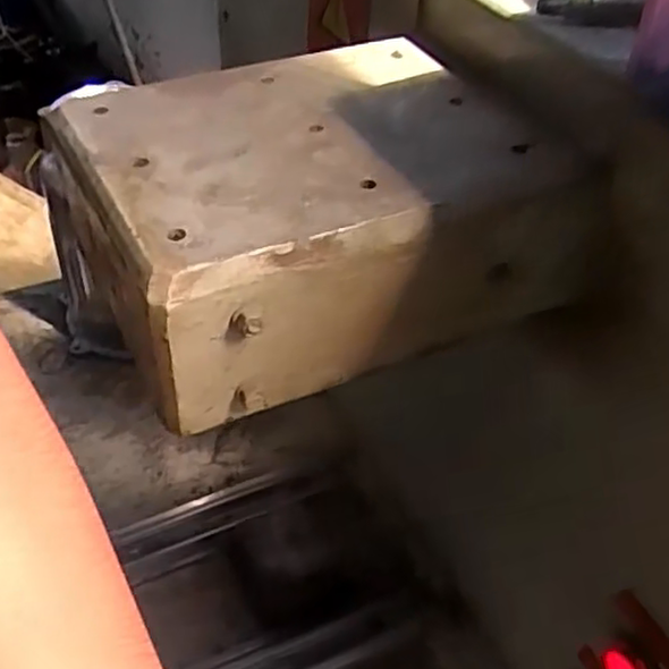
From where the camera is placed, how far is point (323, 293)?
0.983 ft

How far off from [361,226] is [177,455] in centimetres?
43.4

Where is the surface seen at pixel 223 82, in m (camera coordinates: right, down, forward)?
(-0.054, -0.123, 0.375)

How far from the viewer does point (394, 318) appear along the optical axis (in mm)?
324

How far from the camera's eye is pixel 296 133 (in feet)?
1.13

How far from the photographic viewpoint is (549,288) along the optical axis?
14.27 inches

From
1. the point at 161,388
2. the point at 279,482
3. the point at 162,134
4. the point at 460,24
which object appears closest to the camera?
the point at 161,388

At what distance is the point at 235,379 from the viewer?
309mm

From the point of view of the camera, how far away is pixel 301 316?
303 millimetres

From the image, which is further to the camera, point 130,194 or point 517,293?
point 517,293

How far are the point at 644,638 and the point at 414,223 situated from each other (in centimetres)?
26.3

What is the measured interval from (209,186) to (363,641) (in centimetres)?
38.3

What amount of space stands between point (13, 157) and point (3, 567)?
157.8cm

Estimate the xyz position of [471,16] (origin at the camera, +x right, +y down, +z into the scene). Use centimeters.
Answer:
(7.2, -16.7, 40.7)

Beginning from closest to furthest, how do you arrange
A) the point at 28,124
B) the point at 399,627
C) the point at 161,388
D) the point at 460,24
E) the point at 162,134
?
the point at 161,388 → the point at 162,134 → the point at 460,24 → the point at 399,627 → the point at 28,124

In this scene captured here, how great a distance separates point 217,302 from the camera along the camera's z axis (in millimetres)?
277

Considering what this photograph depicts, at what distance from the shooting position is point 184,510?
2.083ft

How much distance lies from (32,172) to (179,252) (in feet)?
4.69

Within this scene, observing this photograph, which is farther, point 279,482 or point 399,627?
point 279,482

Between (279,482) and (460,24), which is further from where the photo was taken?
(279,482)

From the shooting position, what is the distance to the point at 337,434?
67.1 centimetres

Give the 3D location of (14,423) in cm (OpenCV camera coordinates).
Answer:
(-8.0, 2.2, 19.1)

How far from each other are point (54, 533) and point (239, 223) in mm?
140
